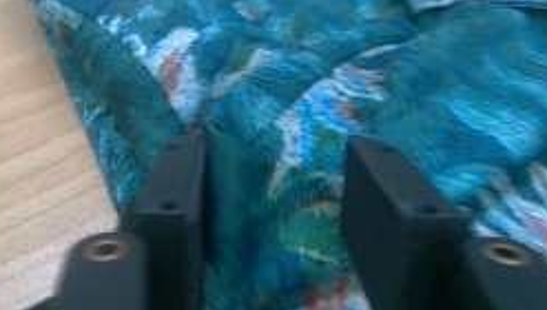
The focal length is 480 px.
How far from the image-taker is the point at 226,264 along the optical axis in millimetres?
97

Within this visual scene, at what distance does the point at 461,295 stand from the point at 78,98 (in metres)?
0.113

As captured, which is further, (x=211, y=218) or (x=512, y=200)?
(x=512, y=200)

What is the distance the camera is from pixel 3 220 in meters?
0.115

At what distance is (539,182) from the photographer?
139 millimetres

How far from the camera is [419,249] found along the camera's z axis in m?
0.075

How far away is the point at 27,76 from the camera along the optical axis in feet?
0.463

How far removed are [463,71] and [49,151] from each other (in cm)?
11.8

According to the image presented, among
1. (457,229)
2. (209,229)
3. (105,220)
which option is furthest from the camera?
(105,220)

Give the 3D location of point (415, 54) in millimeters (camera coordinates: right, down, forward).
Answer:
(40, -29, 140)

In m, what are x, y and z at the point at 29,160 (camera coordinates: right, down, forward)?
(-0.067, 0.002, 0.126)

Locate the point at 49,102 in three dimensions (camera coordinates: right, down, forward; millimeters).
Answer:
(-66, -15, 137)

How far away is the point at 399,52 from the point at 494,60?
1.12 inches

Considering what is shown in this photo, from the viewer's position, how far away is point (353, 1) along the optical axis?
0.170 meters

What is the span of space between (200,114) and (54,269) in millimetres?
52

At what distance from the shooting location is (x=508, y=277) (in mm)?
66

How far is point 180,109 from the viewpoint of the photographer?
109 millimetres

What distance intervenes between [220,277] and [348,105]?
0.188ft

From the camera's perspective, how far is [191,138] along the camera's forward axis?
0.096m

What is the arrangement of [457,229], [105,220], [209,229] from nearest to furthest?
[457,229], [209,229], [105,220]

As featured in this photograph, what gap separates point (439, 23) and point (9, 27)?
0.452 ft

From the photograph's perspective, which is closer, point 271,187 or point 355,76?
point 271,187
